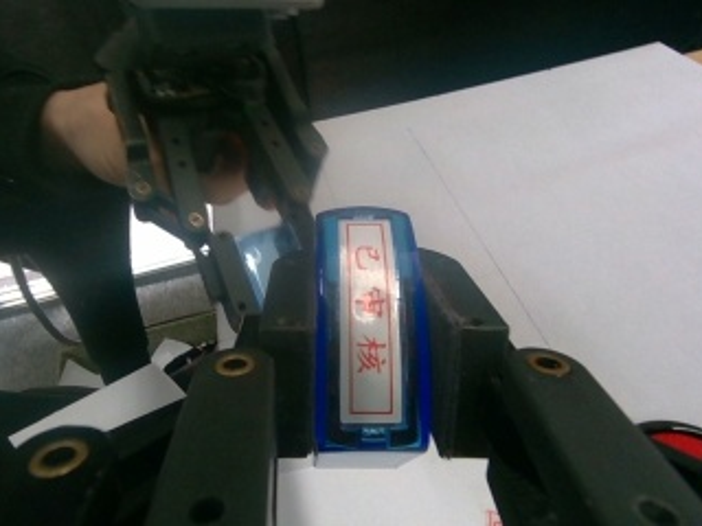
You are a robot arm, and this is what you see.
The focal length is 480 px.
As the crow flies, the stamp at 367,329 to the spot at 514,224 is 31 cm.
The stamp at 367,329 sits 9 cm from the camera.
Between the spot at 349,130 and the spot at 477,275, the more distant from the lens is the spot at 349,130.
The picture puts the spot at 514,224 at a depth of 37 cm.
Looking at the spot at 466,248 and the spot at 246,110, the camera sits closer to the spot at 246,110.
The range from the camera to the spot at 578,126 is 45 cm.
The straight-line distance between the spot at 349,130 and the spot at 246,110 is 30 cm.
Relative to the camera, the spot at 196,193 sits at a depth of 17 cm.
